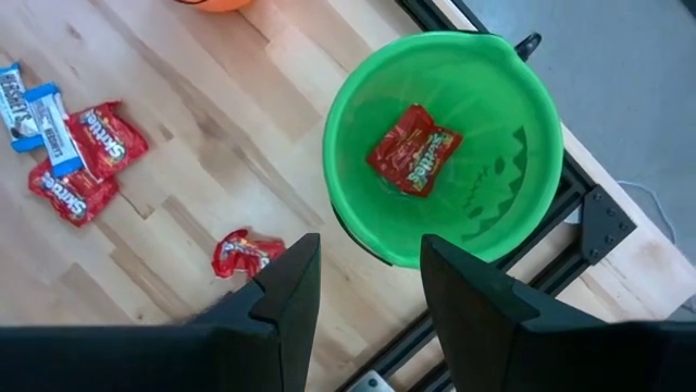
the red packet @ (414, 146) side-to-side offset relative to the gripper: Right by 6 cm
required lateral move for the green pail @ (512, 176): Right
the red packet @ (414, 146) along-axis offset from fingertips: 26 cm
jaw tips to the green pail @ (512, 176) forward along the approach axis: 18 cm
